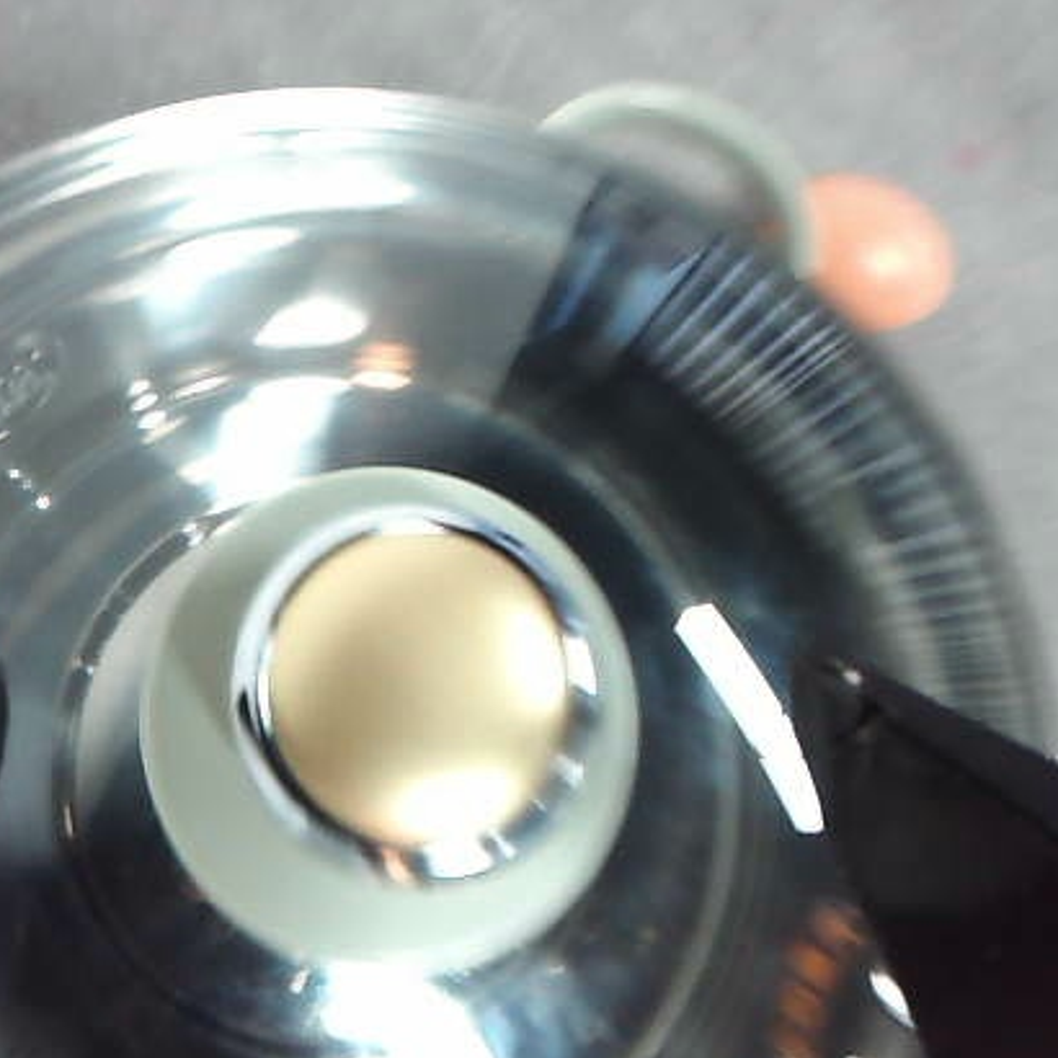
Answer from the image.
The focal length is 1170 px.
The real-world width of the lid knob is close to 0.04 meters.
Measured from the camera, the lid knob is 0.15 meters away.
